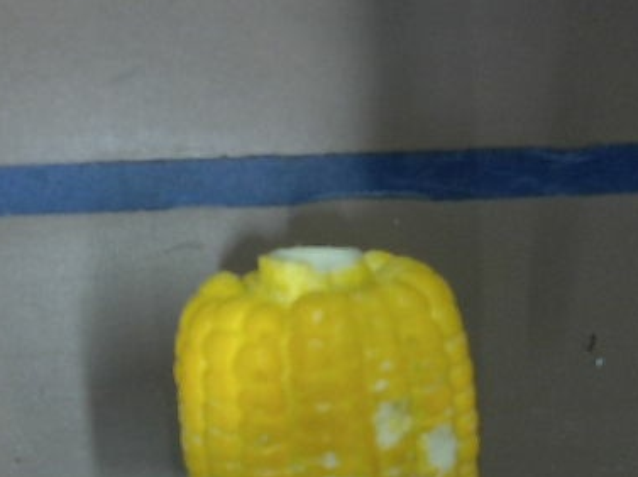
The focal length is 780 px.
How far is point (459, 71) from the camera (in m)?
0.15
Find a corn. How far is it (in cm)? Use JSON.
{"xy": [324, 371], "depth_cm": 11.9}
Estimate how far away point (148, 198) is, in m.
0.15
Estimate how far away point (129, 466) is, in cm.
16.8
